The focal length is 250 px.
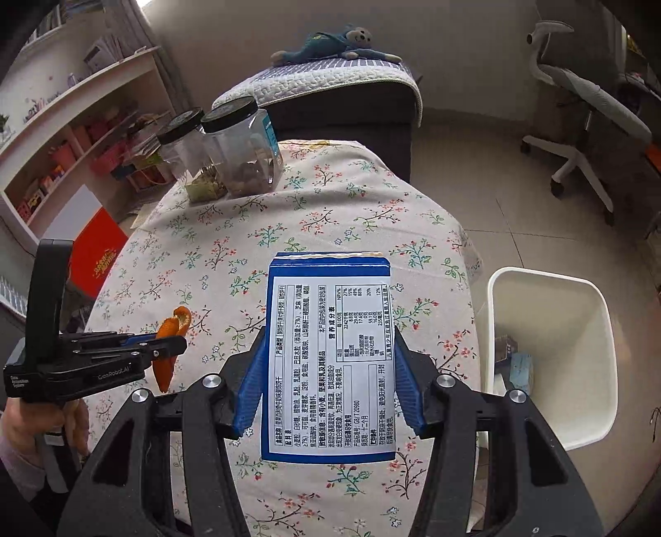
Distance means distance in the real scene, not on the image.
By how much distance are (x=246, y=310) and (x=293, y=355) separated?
0.659 feet

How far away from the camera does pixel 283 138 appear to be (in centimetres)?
63.1

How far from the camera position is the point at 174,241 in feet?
1.252

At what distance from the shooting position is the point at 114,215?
1048mm

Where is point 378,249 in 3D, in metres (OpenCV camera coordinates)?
(0.058, -0.025, 0.307)

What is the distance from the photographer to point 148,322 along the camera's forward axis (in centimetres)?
29.1

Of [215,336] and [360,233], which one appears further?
[360,233]

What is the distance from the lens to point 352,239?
1.062 ft

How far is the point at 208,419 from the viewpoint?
2.27 inches

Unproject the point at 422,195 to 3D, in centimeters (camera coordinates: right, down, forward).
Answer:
(14.2, -11.6, 36.7)

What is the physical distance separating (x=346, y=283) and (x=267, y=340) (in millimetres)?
43

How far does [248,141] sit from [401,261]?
27.5 cm

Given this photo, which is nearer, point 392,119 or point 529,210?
point 392,119

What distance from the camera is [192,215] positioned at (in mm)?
401

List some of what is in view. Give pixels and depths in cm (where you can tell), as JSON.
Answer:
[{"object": "white bin", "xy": [549, 364]}, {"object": "plush toy", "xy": [339, 43]}, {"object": "peel", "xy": [163, 372], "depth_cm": 18.2}]

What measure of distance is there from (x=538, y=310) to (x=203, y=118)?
58.2 centimetres

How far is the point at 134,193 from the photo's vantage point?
115.3 cm

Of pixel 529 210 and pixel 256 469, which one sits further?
pixel 529 210
